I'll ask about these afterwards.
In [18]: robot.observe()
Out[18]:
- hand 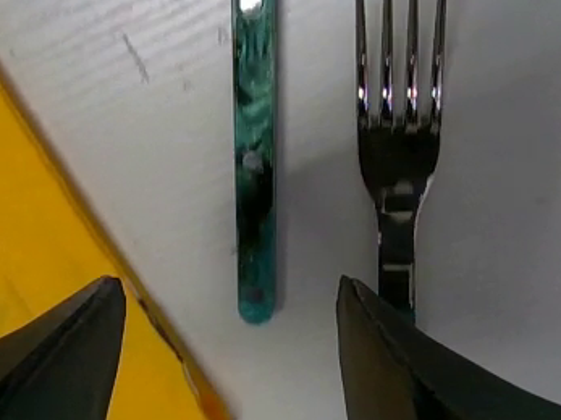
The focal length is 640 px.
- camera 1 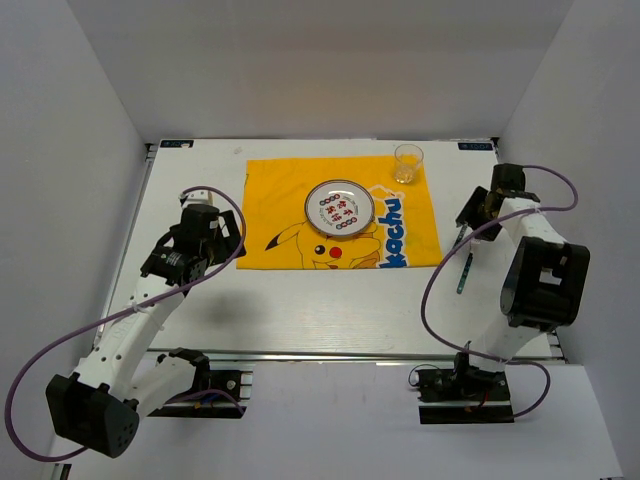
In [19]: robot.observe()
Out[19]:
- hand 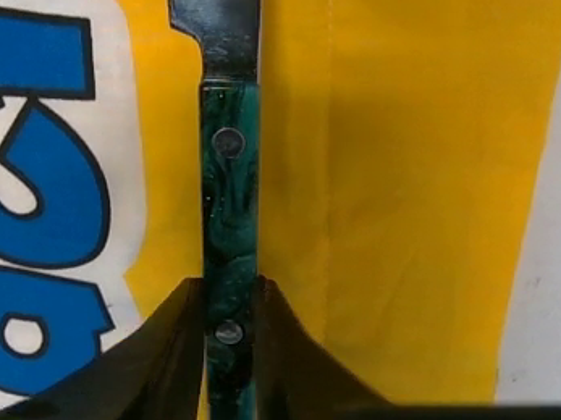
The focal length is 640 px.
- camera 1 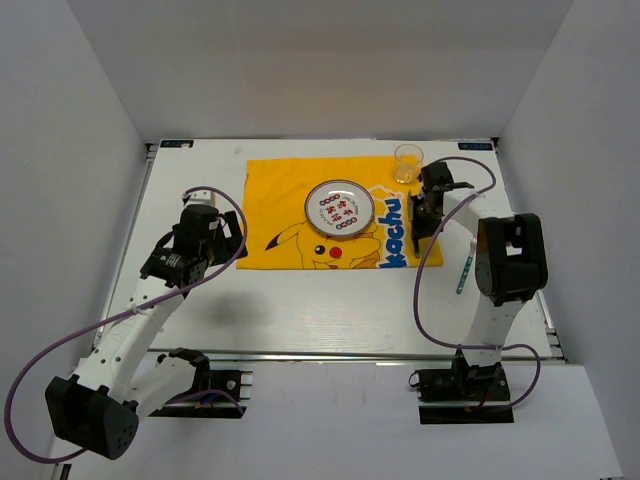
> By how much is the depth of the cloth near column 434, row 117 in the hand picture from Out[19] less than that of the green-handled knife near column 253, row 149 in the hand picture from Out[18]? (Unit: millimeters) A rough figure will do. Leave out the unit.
57
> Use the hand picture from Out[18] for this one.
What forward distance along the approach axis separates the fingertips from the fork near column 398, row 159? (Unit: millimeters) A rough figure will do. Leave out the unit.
51
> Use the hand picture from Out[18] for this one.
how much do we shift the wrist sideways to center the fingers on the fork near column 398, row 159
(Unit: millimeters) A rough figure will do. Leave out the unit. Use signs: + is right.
+48
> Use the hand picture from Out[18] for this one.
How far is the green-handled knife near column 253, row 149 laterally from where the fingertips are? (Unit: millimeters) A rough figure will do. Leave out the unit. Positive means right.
+5
